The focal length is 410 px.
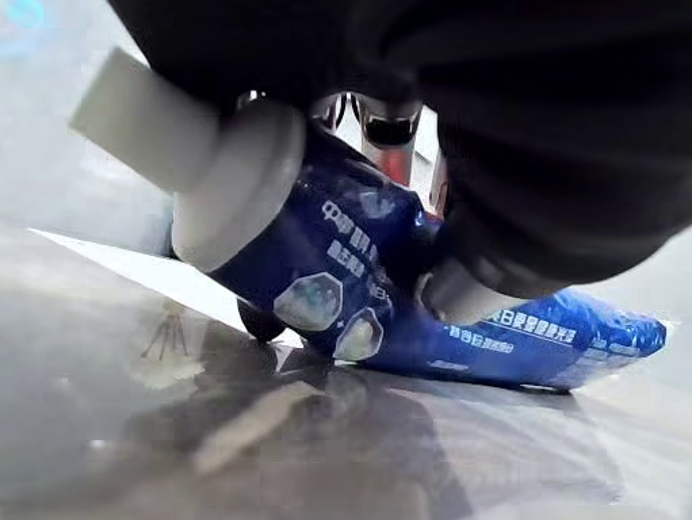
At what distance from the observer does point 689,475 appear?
0.323 ft

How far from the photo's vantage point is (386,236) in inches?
3.70

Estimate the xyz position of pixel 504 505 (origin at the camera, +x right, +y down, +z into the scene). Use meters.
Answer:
(0.025, 0.039, 0.063)

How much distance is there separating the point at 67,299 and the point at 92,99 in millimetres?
55

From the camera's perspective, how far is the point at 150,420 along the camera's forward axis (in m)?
0.059

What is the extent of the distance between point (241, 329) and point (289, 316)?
3.7 cm

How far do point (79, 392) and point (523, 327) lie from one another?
11.8cm

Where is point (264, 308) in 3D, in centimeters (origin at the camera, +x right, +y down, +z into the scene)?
(-1.8, 1.1, 9.0)

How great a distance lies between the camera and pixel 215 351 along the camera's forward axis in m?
0.097

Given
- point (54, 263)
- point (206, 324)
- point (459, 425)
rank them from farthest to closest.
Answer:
point (54, 263)
point (206, 324)
point (459, 425)

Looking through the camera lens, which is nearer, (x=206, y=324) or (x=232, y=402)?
(x=232, y=402)

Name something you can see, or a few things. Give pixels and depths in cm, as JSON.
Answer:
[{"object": "white cap", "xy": [184, 146], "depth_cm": 7.1}]

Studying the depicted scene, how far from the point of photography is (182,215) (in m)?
0.091

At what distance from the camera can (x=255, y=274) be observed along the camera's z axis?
8.4 centimetres

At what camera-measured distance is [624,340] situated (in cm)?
15.5

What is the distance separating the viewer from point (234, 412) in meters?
0.067

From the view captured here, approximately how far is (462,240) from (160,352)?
67 millimetres

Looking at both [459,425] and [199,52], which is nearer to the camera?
[199,52]
